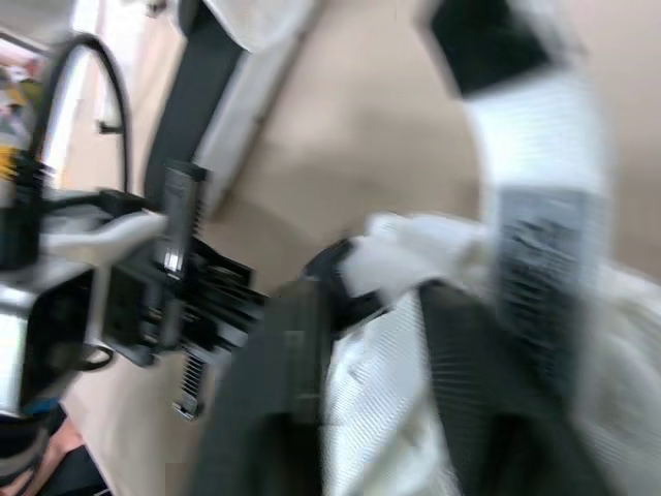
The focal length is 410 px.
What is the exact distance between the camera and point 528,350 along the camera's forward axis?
0.07 meters

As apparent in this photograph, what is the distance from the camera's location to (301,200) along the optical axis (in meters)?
0.20

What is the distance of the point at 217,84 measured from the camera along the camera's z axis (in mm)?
243

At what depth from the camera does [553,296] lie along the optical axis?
7.3 centimetres

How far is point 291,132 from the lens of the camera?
8.57 inches

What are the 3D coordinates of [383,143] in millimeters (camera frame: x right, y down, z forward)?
(22, -46, 176)

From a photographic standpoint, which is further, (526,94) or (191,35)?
(191,35)

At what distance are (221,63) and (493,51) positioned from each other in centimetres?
20.5

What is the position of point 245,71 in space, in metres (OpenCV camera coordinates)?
(-0.051, -0.104, 0.235)

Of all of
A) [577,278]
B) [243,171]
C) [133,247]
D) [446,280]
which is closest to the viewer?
[577,278]

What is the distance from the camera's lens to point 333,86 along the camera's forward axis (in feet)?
0.67

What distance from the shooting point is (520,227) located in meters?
0.08

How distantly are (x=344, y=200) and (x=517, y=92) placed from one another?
112 mm

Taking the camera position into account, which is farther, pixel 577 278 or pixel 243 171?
pixel 243 171

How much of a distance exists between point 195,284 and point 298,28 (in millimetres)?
155

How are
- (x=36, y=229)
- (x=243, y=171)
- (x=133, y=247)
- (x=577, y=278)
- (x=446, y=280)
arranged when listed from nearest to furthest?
(x=577, y=278), (x=446, y=280), (x=36, y=229), (x=133, y=247), (x=243, y=171)

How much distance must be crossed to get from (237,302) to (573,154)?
13.7 cm

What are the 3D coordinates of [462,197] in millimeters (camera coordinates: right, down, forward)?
(46, -19, 145)

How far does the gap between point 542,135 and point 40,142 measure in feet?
0.52

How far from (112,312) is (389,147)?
140mm

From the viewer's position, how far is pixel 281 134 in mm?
223

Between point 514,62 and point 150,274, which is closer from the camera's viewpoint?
point 514,62

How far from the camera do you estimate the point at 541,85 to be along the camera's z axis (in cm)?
7.6
